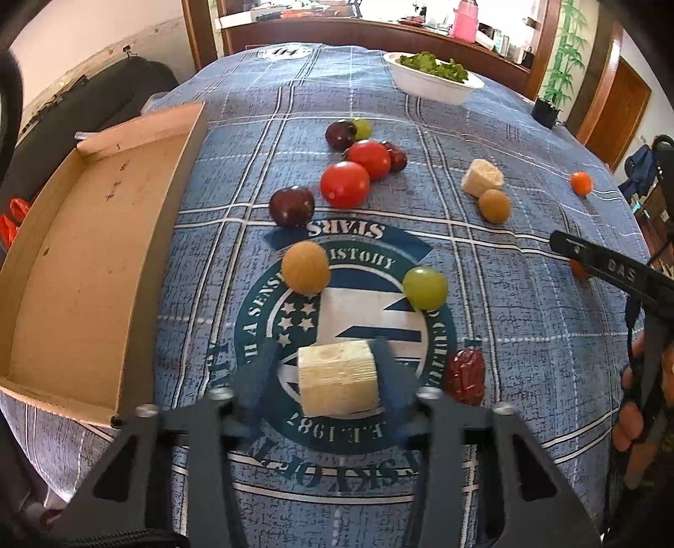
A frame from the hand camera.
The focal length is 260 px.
Estimate the camera's range to the green grape.
(A) 64 mm (B) 127 mm
(B) 127 mm
Distance between the pale banana chunk at pixel (337, 382) and the brown round fruit at pixel (306, 268) please
(A) 58 mm (B) 102 mm
(A) 58 mm
Give me the width of the brown round fruit, please.
(A) 25 mm (B) 48 mm
(A) 25 mm
At what distance from the camera does the wrinkled red date appear?
(A) 427 mm (B) 209 mm (C) 102 mm
(C) 102 mm
